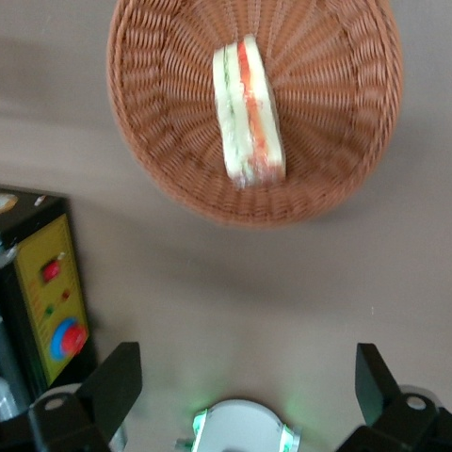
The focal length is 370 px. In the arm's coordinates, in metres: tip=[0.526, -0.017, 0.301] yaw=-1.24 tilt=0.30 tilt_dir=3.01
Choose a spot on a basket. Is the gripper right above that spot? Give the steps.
Basket: pixel (351, 142)
Going straight down, the gripper lands at: (301, 167)
Gap right in the picture ≈ 0.057 m
Gap up in the picture ≈ 0.033 m
Picture right, in the arm's axes = (cos(yaw), sin(yaw)) = (cos(-1.24), sin(-1.24)) = (0.325, -0.946)
Picture up, in the arm's axes = (-sin(yaw), cos(yaw)) = (0.946, 0.325)
Move = gap right × picture right + gap up × picture up = 0.057 × (0.325, -0.946) + 0.033 × (0.946, 0.325) = (0.050, -0.043) m
Target = tip + move = (0.526, -0.017) + (0.050, -0.043) = (0.576, -0.060) m
Distance to move = √(0.050² + (-0.043)²) = 0.066 m
Lined up (within 0.02 m)? 0.066 ≥ 0.02, so no
